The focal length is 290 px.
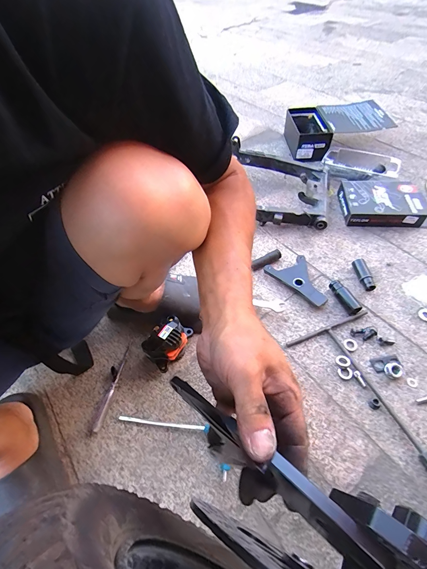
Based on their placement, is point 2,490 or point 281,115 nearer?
point 2,490

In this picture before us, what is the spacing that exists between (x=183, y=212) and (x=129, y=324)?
0.415 metres

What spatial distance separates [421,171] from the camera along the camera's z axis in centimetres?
84.5

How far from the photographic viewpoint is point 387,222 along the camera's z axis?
0.701 meters

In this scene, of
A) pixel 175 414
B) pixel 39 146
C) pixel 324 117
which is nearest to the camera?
pixel 39 146

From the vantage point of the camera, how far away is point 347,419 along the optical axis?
0.468 m

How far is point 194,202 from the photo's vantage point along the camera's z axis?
25.1 cm

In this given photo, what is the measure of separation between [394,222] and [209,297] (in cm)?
63.6

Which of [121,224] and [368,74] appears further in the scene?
[368,74]

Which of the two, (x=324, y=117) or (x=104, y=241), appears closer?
(x=104, y=241)

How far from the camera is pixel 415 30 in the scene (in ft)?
4.909

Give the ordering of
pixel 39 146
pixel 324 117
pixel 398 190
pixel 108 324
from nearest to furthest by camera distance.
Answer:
pixel 39 146, pixel 108 324, pixel 398 190, pixel 324 117

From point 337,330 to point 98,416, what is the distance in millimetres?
461

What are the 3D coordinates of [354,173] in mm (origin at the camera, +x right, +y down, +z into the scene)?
(384, -305, 780)

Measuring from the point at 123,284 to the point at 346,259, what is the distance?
1.796 ft

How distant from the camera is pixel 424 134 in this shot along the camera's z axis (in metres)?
0.947

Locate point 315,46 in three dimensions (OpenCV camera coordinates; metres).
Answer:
(0.527, -1.231, 1.474)

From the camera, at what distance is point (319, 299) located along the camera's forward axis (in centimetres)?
57.0

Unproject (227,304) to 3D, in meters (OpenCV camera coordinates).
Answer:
(0.012, 0.017, 0.246)

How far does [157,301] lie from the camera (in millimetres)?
541

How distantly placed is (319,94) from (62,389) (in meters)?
1.340

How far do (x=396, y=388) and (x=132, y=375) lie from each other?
46.4cm

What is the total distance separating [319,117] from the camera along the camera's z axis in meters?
0.920
